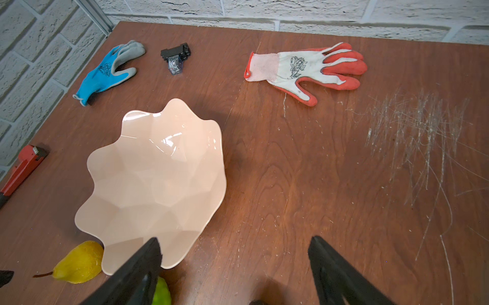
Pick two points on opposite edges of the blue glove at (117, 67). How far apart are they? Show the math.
Actual size: about 21.7 cm
Endpoints: (81, 103), (141, 44)
Size in pixels = sqrt((141 - 81)^2 + (103 - 44)^2) = 84 px
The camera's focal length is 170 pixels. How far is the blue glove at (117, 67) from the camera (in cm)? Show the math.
Depth = focal length * actual size / size in pixels = 170 * 21.7 / 84 = 43.9 cm
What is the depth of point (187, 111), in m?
0.310
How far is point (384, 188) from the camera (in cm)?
24.7
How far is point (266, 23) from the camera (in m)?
0.411
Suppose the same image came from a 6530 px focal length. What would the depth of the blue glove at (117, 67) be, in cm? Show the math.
Depth = focal length * actual size / size in pixels = 6530 * 21.7 / 84 = 1686.9 cm
